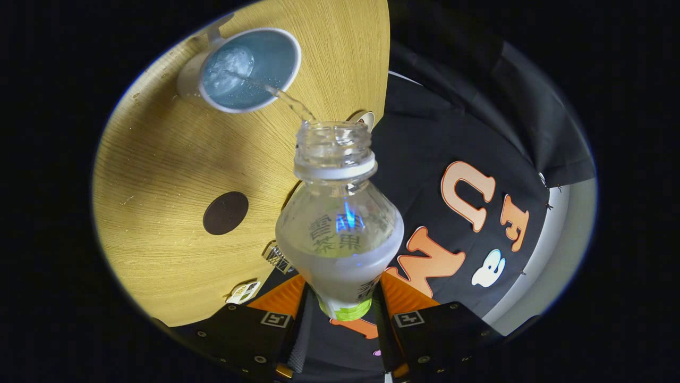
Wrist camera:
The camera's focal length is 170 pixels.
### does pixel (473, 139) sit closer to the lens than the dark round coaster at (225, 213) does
No

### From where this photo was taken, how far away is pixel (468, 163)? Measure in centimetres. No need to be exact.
It's about 68 cm away.

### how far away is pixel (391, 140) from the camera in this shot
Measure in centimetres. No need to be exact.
Maybe 72 cm.

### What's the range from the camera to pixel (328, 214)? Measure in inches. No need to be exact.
3 in from the camera.

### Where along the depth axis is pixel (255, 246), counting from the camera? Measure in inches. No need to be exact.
Its depth is about 18 in.

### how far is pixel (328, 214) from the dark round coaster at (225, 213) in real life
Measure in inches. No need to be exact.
Straight line: 11 in.

